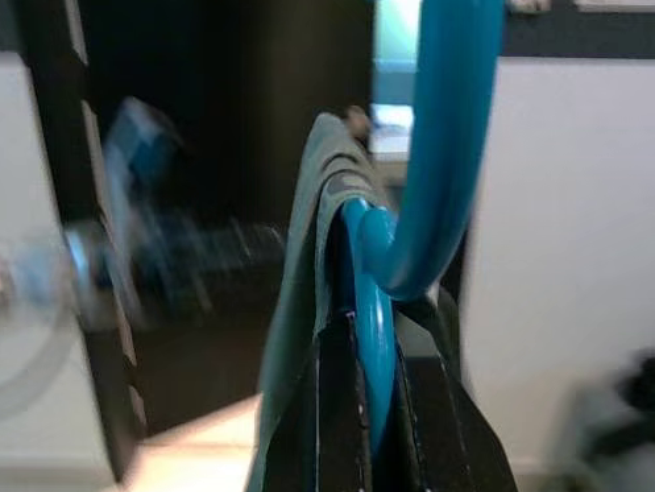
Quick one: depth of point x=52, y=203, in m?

1.002 meters

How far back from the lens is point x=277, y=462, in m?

0.069 meters

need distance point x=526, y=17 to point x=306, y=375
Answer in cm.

98.9 centimeters

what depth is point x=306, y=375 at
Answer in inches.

3.0 inches

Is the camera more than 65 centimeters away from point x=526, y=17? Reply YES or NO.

YES

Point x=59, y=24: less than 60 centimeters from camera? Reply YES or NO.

NO

